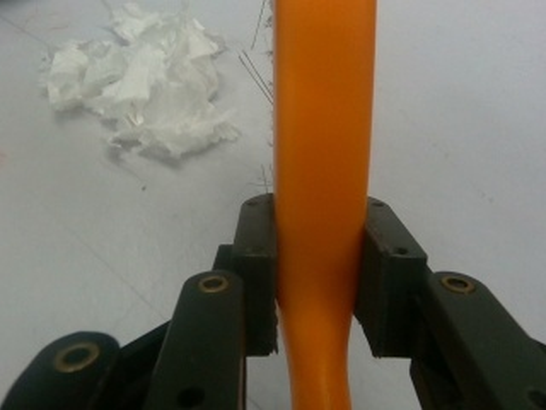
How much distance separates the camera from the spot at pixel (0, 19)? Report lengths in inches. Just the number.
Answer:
13.4
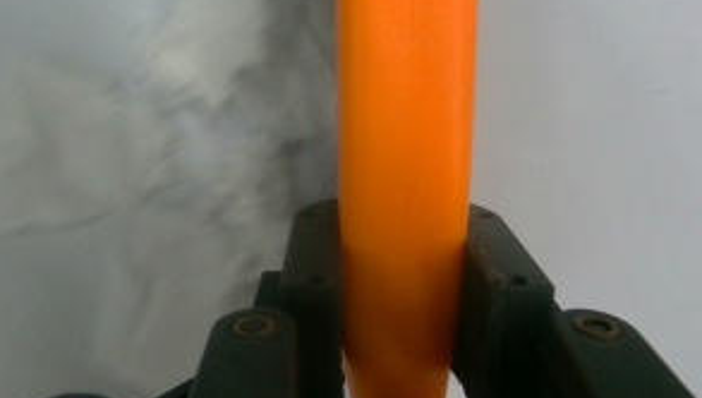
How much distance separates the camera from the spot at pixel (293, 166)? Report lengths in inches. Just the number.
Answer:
5.8
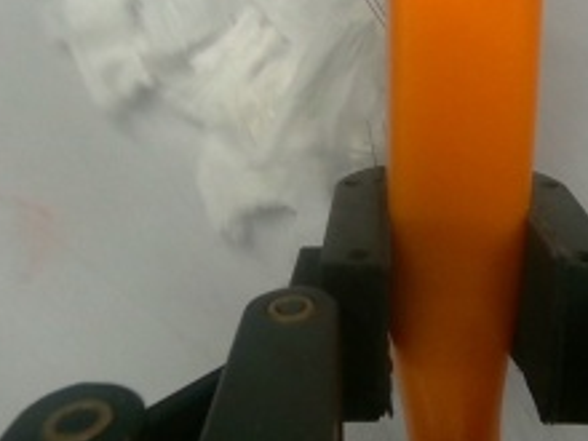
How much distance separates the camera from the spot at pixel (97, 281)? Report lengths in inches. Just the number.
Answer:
7.8
